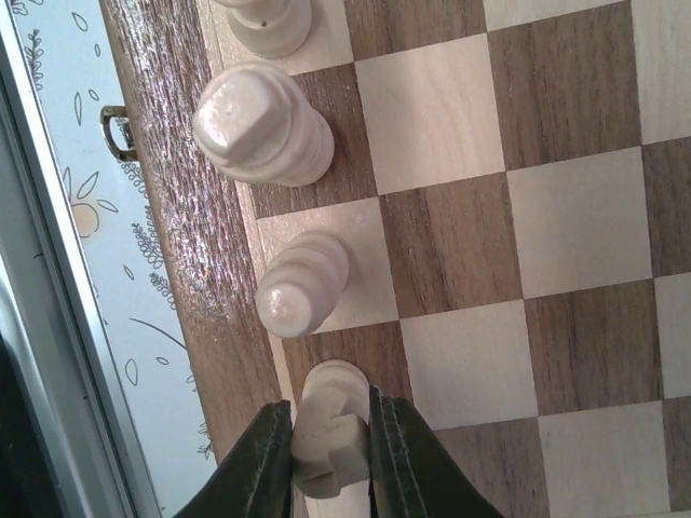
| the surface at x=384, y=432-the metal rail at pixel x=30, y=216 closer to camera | surface at x=384, y=432 |
